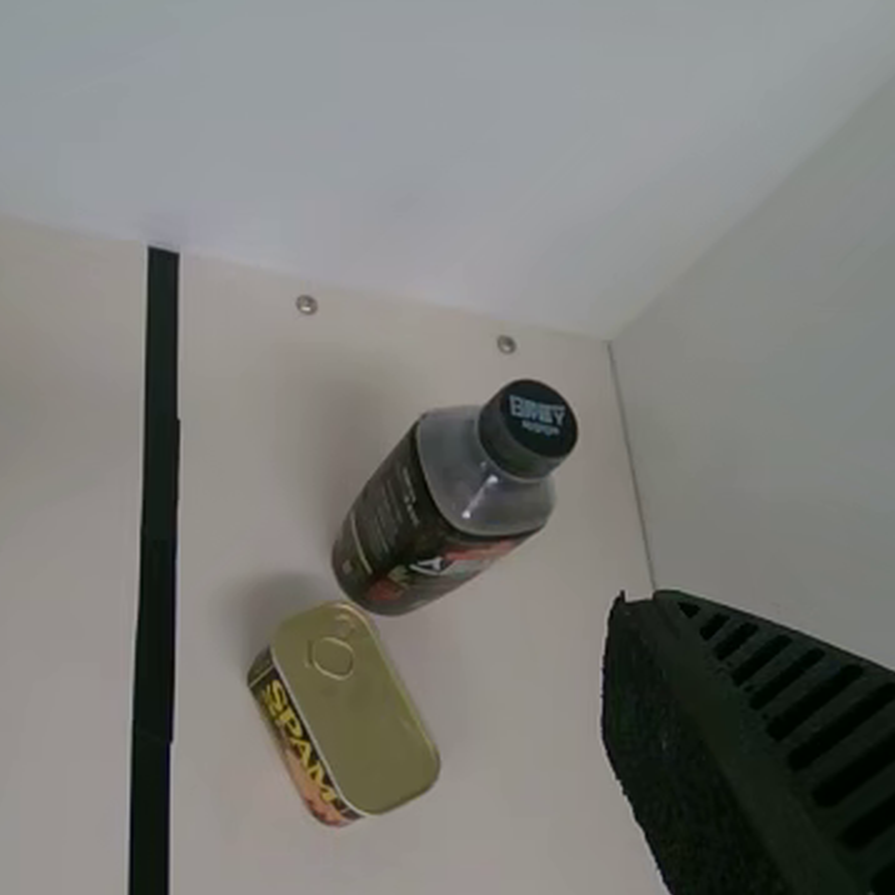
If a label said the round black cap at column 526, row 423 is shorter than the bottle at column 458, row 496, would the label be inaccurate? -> no
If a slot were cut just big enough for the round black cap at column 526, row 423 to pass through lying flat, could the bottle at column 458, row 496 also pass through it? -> no
